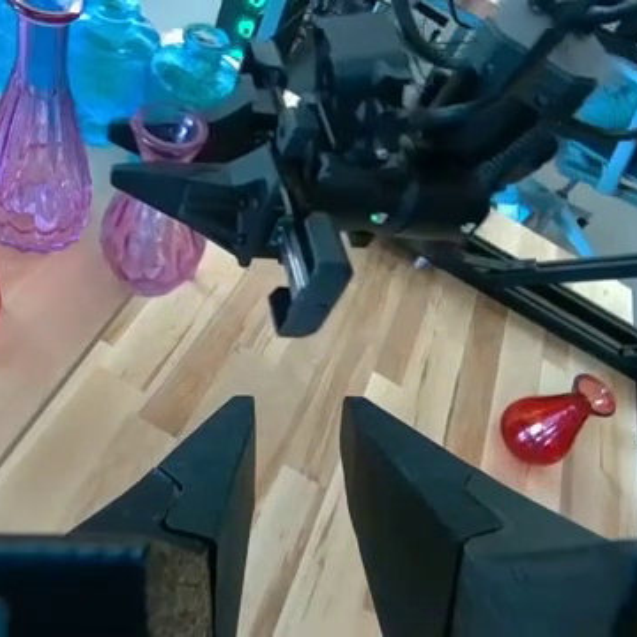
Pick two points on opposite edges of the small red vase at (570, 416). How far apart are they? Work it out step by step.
Actual size ~ 10.4 cm
Opposite edges: (506, 443), (613, 399)
Size in the image = sqrt((613 - 506)**2 + (443 - 399)**2) = 116 px
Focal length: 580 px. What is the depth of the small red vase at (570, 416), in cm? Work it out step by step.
Distance = focal length * actual size / size in the image = 580 * 10.4 / 116 = 52.0 cm
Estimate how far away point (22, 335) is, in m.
0.320
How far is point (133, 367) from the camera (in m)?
0.497
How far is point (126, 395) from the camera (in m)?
0.481
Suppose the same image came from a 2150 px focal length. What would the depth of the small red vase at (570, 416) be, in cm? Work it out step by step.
Distance = focal length * actual size / size in the image = 2150 * 10.4 / 116 = 192.8 cm
